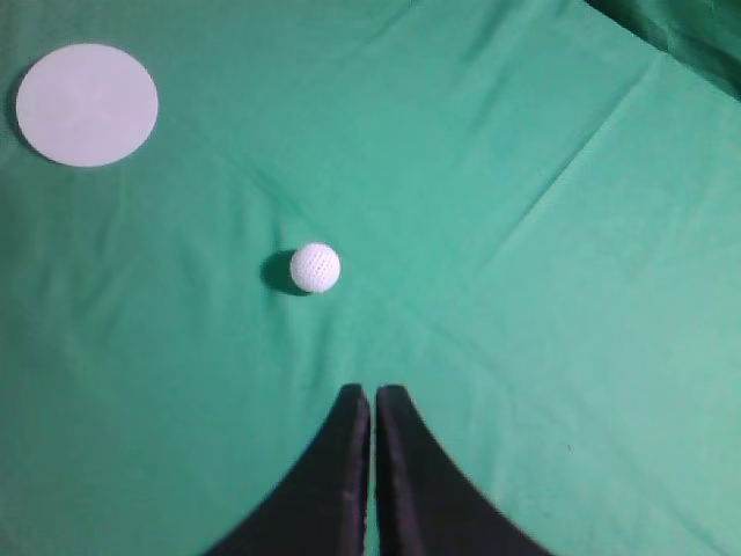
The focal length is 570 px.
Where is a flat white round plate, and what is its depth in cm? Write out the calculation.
Pixel: (87, 104)
Edges: (15, 105), (159, 105)
Size in the image = 159 - 15 = 144 px
Actual size ≈ 12.9 cm
Depth = focal length · actual size / size in the image = 570 · 12.9 / 144 = 51.1 cm
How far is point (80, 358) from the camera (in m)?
0.452
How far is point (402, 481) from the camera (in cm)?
8.0
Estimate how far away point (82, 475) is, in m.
0.424
